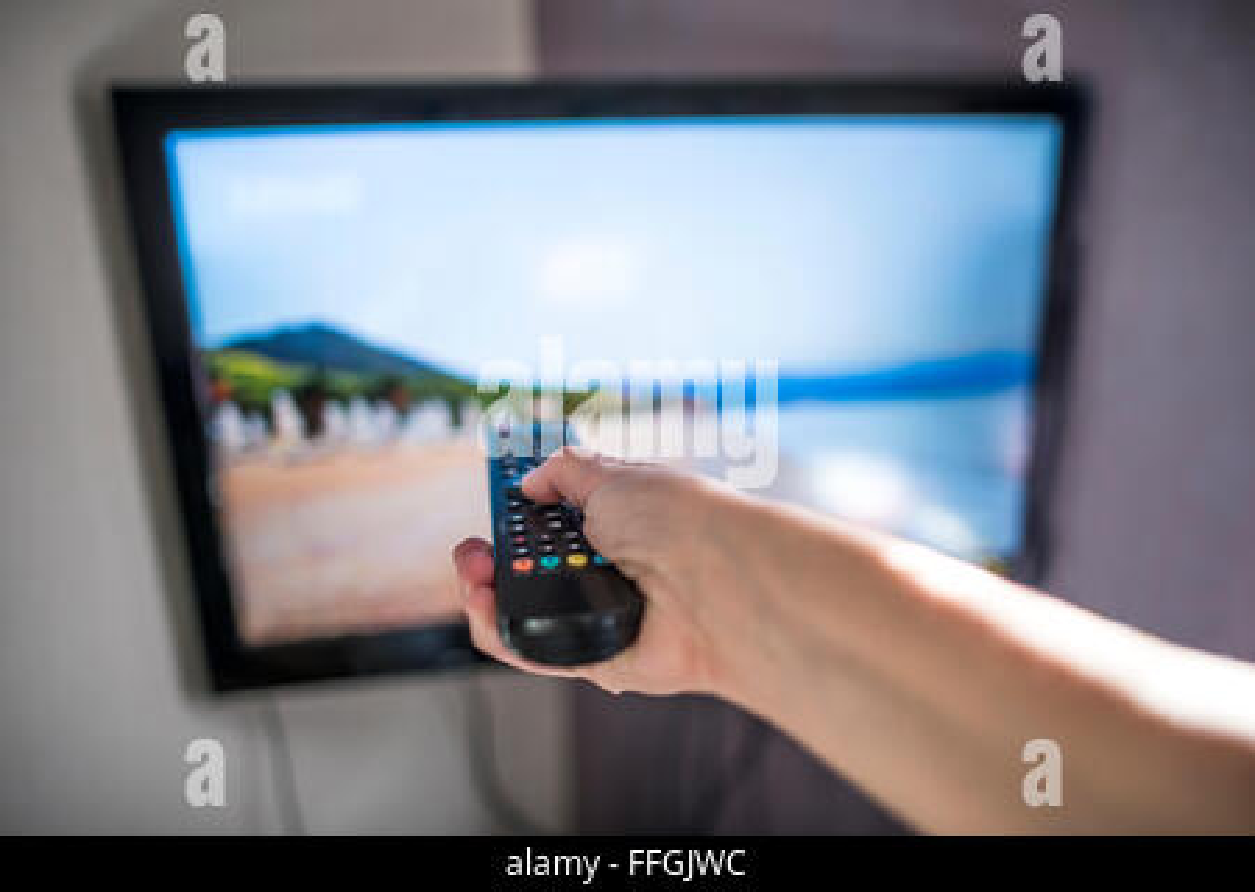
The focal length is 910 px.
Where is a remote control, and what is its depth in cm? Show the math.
Location: (553, 570)
Endpoints: (495, 433), (592, 662)
Size in pixels = √((592 − 495)² + (662 − 433)²) = 249 px
Actual size ≈ 10.7 cm
Depth = focal length × actual size / size in pixels = 910 × 10.7 / 249 = 39.1 cm
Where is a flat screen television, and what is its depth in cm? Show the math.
Location: (592, 266)
Endpoints: (157, 366), (1061, 266)
Size in pixels = √((1061 − 157)² + (366 − 266)²) = 910 px
Actual size ≈ 59.6 cm
Depth = focal length × actual size / size in pixels = 910 × 59.6 / 910 = 59.6 cm
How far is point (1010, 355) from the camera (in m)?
0.66
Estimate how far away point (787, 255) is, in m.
0.61
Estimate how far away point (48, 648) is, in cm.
58.6
